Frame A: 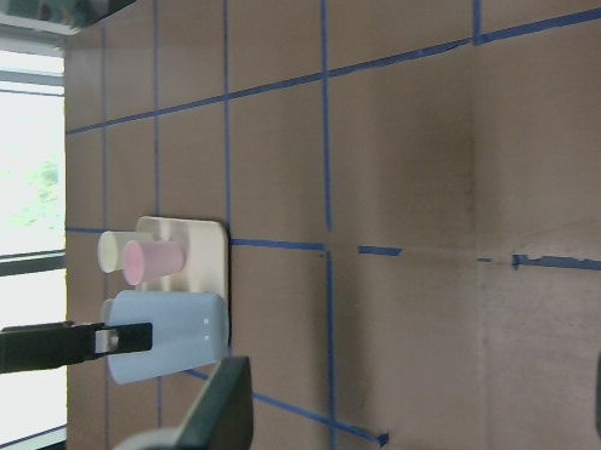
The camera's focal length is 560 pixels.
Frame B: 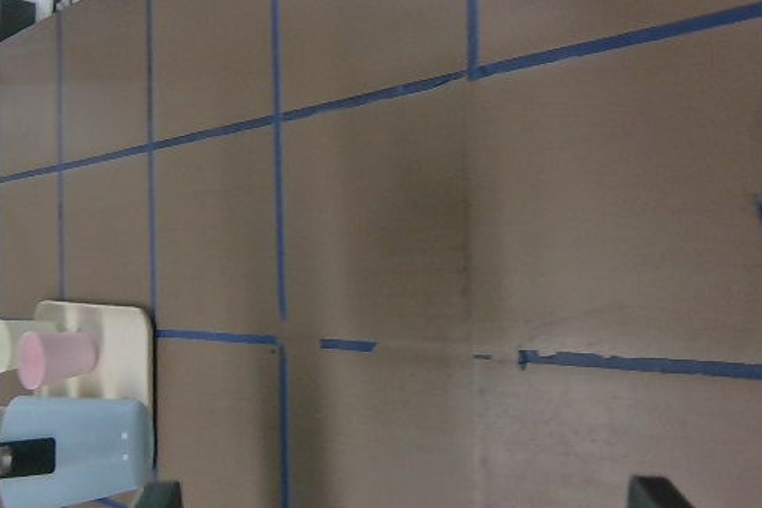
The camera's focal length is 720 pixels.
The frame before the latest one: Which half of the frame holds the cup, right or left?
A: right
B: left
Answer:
B
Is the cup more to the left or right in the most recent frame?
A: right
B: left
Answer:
B
